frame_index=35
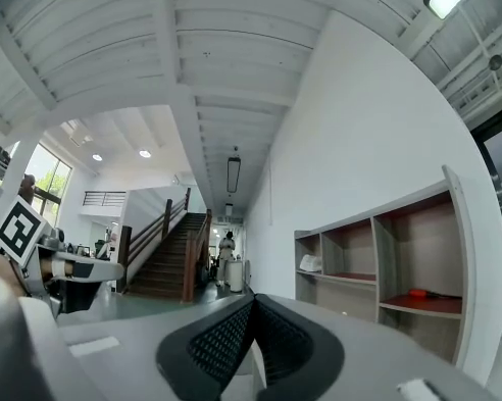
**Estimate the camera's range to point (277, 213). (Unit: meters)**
1.87

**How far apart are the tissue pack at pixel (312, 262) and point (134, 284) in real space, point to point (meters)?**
3.52

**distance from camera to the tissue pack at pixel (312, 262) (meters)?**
0.77

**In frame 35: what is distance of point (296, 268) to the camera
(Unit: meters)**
0.91

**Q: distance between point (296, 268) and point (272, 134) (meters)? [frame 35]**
1.96

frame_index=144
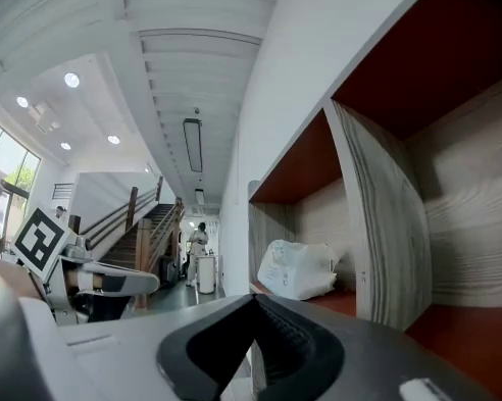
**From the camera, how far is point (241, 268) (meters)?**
1.15

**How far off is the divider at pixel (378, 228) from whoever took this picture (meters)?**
0.08

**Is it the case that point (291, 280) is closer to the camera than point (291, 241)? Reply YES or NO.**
YES

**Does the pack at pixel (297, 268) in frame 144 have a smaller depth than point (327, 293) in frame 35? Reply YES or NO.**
YES

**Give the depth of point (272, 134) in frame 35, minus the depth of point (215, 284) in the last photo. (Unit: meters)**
-0.67

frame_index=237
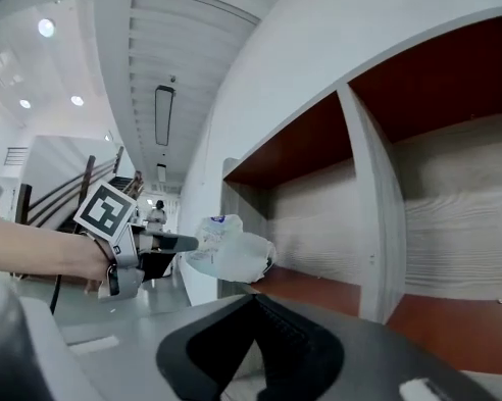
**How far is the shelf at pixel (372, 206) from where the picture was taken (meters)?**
0.08

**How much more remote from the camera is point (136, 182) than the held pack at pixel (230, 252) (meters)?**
3.13

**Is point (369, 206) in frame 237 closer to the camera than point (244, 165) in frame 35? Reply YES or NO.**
YES

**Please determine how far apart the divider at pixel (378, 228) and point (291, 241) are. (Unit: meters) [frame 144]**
0.32

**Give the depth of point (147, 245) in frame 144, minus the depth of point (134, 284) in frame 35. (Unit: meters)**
-0.57

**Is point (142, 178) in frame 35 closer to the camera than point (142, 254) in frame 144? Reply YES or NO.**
NO

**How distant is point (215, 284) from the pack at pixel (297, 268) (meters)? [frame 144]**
3.30

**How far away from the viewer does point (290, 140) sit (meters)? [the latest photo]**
0.21

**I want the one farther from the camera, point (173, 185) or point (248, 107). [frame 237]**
point (173, 185)

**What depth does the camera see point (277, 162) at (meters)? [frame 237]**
0.27

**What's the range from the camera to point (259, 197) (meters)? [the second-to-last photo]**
0.37

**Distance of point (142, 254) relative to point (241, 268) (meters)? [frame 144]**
1.61

